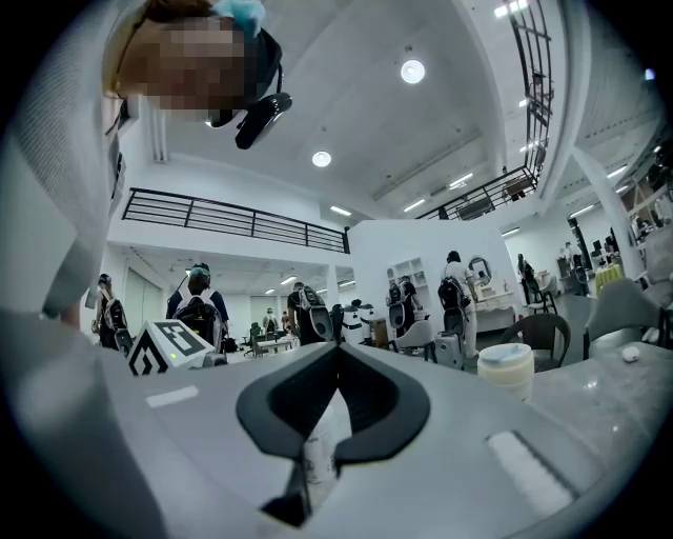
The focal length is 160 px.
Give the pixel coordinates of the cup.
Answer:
(505, 368)

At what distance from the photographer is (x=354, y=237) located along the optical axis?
4973mm

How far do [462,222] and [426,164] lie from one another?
3.958 meters

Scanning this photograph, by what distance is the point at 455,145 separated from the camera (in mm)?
4246

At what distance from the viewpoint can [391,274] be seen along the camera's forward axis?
147.09 inches

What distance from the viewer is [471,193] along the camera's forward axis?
3689mm

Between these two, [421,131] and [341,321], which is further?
[421,131]

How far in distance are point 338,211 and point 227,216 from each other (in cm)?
443.8

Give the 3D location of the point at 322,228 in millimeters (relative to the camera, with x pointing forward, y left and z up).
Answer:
(4981, 561, 1143)

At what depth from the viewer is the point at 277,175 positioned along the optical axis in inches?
176.54

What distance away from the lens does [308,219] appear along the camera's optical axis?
193.70 inches

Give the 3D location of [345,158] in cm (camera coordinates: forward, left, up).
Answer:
(491.7, -19.2, 368.5)

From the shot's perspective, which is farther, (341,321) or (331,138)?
(331,138)

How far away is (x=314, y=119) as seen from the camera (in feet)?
11.434

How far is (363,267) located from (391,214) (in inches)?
194.66

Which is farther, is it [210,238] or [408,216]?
[408,216]

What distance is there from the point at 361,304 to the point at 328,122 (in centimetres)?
531.6

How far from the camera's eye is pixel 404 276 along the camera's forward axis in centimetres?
344.1
